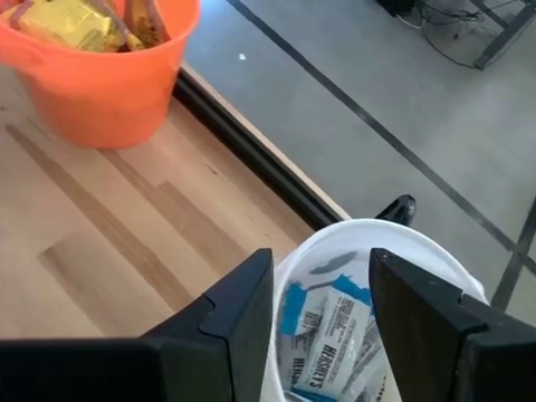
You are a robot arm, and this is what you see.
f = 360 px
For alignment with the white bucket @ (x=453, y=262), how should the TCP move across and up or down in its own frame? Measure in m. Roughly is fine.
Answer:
right 0.09 m, then down 0.06 m
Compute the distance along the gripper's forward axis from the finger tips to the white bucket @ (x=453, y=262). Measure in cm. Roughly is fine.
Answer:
11 cm
